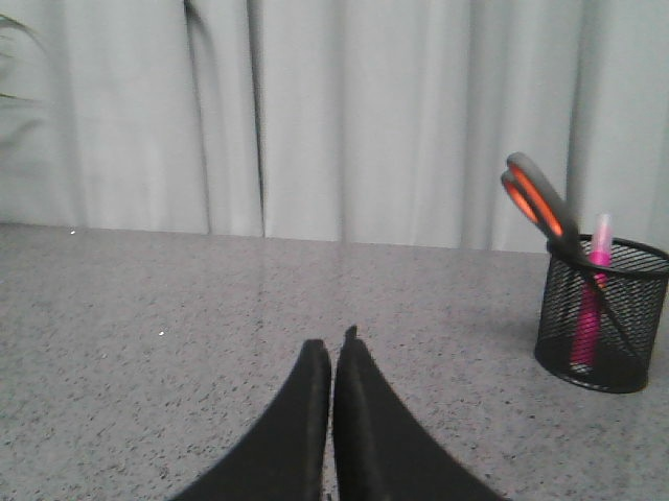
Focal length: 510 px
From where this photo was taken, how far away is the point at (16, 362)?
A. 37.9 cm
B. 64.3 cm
A
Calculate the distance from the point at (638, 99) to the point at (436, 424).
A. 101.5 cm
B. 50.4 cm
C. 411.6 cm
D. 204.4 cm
B
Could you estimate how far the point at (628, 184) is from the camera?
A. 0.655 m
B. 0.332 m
A
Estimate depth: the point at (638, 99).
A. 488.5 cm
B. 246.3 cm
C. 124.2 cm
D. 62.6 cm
D
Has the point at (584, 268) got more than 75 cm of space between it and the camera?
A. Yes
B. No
B
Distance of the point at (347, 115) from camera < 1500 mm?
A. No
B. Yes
B
